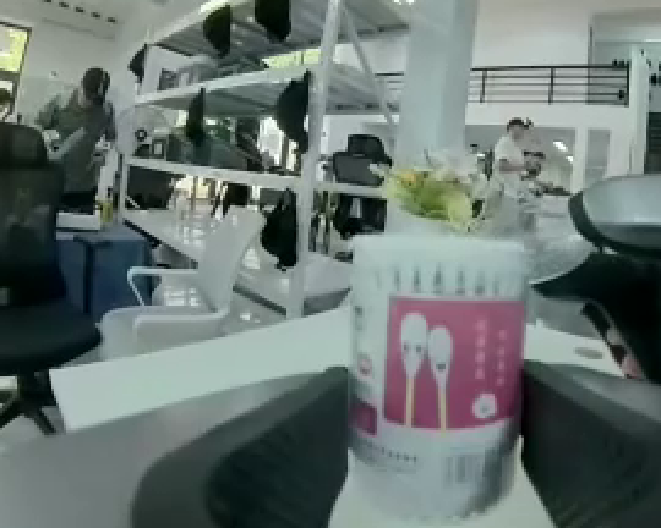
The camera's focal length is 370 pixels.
(1) Let me know the depth of the surface at 378,11. Use cm. Use a full sentence.
Solution: From where the picture was taken, the surface at 378,11 is about 141 cm away.
(2) how far away is the pink label @ 436,377 from the camera in this shot
Use cm. Use a full sentence.
Solution: The range from the camera to the pink label @ 436,377 is 9 cm.
(3) i need the depth for the surface at 405,135
Use cm. Use a full sentence.
Solution: The camera sees the surface at 405,135 at a depth of 144 cm.
(4) I'd like to know how much farther the surface at 556,123 is than the surface at 365,165 from where the camera is. Use cm. Use a full sentence.
Solution: The surface at 556,123 is more remote from the camera than the surface at 365,165 by 276 cm.
(5) Tell me if the surface at 581,40 is nearer to the camera than 260 cm. True or false?
Solution: false
(6) The surface at 468,473 — depth? Use cm. Use a full sentence.
Solution: The camera depth at the surface at 468,473 is 9 cm.
